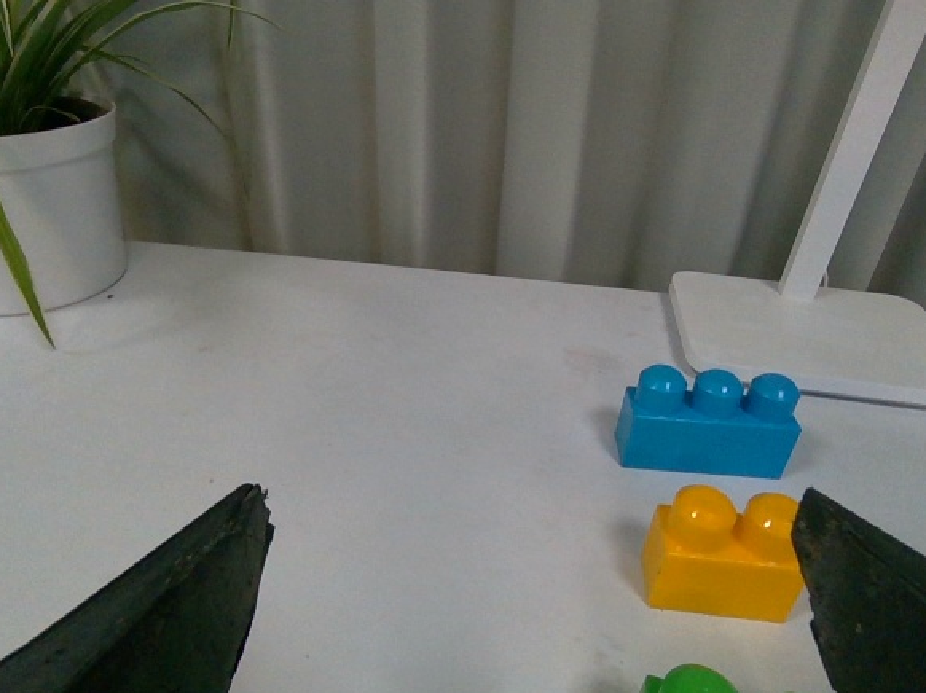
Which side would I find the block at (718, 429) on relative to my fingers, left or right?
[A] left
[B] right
B
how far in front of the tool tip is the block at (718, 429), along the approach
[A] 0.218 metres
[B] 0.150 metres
A
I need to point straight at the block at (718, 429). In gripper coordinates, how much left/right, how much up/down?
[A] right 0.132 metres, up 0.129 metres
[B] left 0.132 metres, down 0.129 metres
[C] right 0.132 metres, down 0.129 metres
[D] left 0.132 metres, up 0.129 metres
C
